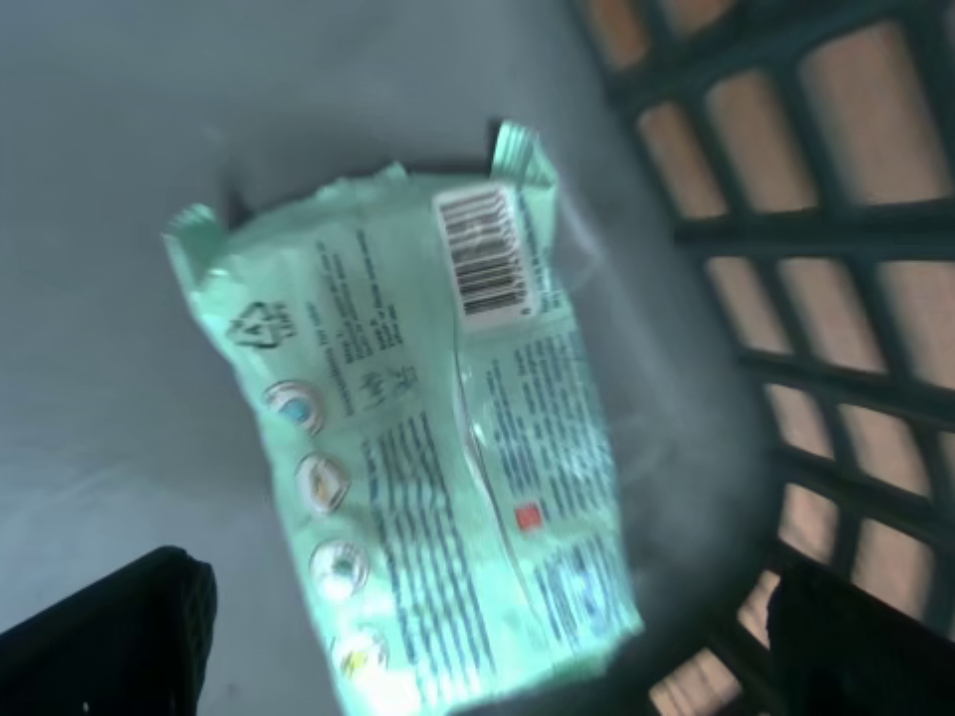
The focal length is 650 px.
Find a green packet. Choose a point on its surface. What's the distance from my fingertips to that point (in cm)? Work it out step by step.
Where the fingertips would meet: pixel (479, 589), depth ~ 9.5 cm
Green packet: pixel (379, 305), depth ~ 12.5 cm
Ahead = object depth - fingertip depth = 12.5 - 9.5 = 3.0 cm
Right of the fingertips ~ -2.0 cm
Down from the fingertips ~ -4.4 cm
Total distance = sqrt(ahead**2 + right**2 + down**2) = sqrt(3.0**2 + (-2.0)**2 + (-4.4)**2) = 5.7 cm
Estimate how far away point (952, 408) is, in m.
0.110
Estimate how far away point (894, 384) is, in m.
0.120
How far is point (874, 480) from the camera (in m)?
0.138
